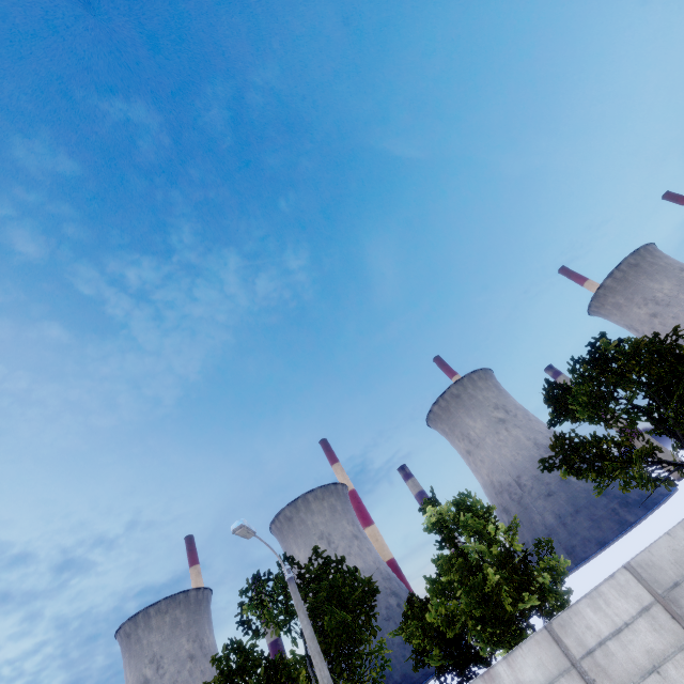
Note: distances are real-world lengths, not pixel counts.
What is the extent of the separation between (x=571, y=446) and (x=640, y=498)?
7118cm

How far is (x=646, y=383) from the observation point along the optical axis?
13.2m

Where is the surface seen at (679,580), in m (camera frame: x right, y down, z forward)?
(9.33, 6.61, 9.46)

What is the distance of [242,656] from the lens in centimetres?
1200

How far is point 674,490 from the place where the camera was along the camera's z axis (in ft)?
216

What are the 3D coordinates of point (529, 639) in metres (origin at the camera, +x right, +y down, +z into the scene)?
(5.42, 8.59, 9.88)

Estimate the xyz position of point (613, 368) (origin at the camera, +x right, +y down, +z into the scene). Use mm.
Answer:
(11047, 1064, 13891)

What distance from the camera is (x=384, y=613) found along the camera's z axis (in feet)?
237

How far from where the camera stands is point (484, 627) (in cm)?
1056

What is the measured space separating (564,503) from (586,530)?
5.53 meters

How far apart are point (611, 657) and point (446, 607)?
5.87m

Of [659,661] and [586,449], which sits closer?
[659,661]

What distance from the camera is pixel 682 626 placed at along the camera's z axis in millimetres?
9008

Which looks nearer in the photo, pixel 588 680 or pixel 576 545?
pixel 588 680

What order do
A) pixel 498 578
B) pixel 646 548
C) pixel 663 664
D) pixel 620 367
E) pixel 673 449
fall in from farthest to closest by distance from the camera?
1. pixel 673 449
2. pixel 620 367
3. pixel 498 578
4. pixel 646 548
5. pixel 663 664

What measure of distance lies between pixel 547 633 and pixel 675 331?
39.7 feet

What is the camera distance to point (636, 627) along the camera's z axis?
928cm

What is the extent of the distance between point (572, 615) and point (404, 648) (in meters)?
76.8

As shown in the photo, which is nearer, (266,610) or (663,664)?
(663,664)

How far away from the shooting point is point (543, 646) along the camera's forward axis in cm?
971

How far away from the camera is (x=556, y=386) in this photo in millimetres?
16500

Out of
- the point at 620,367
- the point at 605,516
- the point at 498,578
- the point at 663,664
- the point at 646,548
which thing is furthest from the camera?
the point at 605,516

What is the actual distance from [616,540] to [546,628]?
69.7 m
